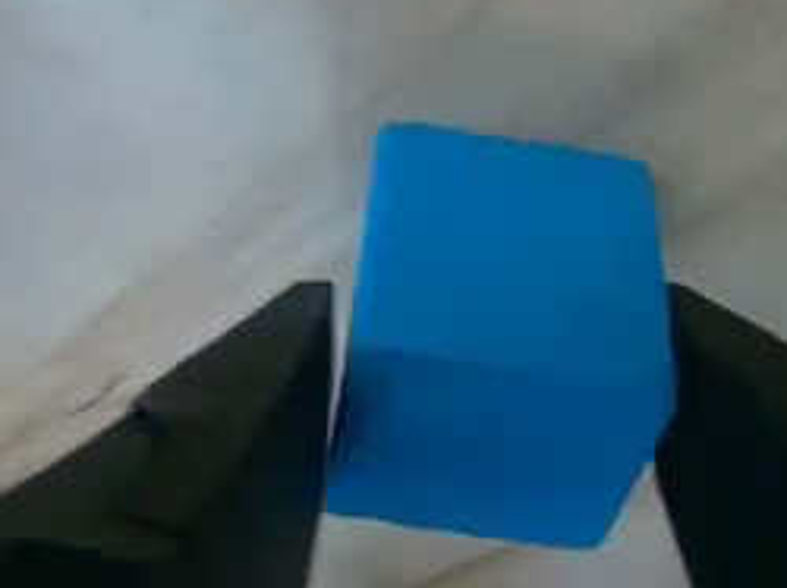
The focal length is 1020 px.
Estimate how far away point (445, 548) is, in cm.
16.7
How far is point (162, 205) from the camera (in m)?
0.118
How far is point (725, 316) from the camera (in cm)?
9.7
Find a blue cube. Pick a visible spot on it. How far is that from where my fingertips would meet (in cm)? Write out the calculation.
Where the fingertips would meet: pixel (504, 335), depth ≈ 11.0 cm
Blue cube: pixel (511, 369), depth ≈ 8.8 cm
Forward = object depth − fingertip depth = 8.8 − 11.0 = -2.2 cm
Right of the fingertips ≈ -0.1 cm
Down from the fingertips ≈ -0.1 cm
Total distance = √(forward² + right² + down²) = √((-2.2)² + (-0.1)² + (-0.1)²) = 2.2 cm
